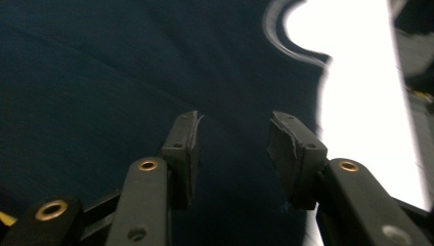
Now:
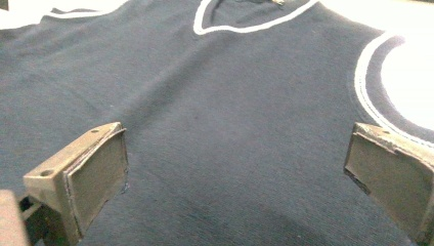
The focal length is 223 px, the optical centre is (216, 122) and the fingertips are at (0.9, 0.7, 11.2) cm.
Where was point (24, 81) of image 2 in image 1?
out of view
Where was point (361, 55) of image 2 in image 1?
[270, 8]
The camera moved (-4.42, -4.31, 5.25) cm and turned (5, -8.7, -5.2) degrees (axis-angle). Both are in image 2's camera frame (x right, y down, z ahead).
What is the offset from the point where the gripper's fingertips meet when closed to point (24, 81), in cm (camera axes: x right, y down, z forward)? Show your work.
In image 1: out of view, so can't triangulate
Estimated depth ≈ 21.9 cm
Right of the camera ≈ -19.1 cm
Down from the camera ≈ -4.1 cm
Offset = (right, down, depth) − fingertips = (-19.1, -4.1, 21.9) − (0.9, 0.7, 11.2) = (-20.0, -4.8, 10.7) cm
Between the fingers? no
